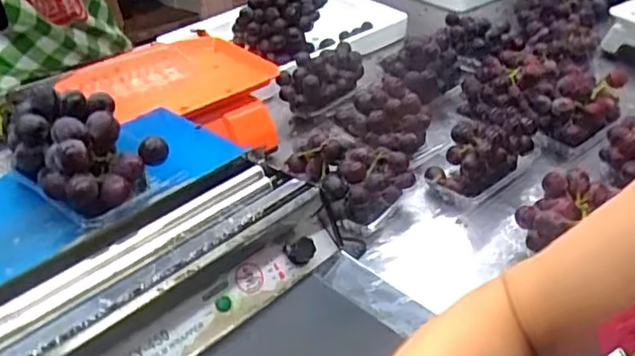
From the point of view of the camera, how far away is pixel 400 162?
0.832 metres

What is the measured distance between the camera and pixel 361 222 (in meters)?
0.801

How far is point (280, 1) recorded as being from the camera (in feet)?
3.545

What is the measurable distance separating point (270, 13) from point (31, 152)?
60.3 cm

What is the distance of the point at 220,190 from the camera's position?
24.30 inches

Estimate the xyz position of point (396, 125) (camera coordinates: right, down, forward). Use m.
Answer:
(0.112, -0.074, 0.895)

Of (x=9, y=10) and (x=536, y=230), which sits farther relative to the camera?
(x=9, y=10)

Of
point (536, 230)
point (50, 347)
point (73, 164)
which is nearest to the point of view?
point (50, 347)

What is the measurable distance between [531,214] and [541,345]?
1.340 ft

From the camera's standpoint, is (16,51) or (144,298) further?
(16,51)

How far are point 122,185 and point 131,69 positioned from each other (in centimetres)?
42.5

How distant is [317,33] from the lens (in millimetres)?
1152

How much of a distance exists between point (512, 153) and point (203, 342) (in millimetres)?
502

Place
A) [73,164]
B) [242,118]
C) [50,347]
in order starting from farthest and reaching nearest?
[242,118], [73,164], [50,347]

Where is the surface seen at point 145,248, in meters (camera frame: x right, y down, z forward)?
(-0.150, 0.062, 0.556)

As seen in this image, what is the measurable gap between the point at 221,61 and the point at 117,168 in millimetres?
424

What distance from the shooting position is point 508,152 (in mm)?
837

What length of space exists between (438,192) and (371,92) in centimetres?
19.5

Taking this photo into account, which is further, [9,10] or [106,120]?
[9,10]

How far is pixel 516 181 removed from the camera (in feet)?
2.840

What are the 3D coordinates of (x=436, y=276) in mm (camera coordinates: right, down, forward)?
(147, 122, 784)

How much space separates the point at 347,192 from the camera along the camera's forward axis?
2.577 ft

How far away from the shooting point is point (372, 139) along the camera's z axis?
0.902 metres
